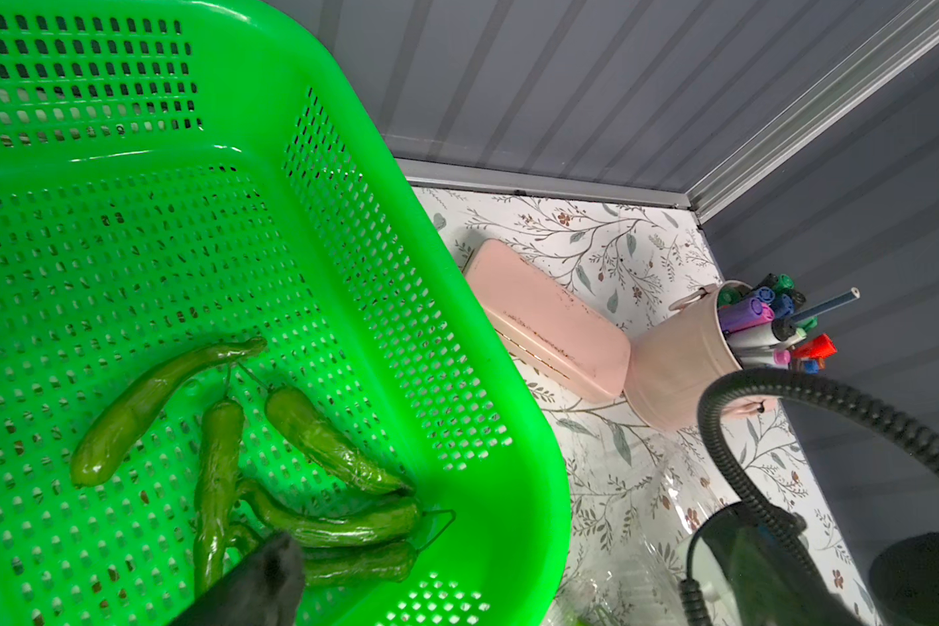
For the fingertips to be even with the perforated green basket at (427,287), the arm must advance 7 in.
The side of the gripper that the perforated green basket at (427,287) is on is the left.
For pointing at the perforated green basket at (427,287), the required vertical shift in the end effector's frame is down.
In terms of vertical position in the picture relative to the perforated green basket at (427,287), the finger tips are further down.
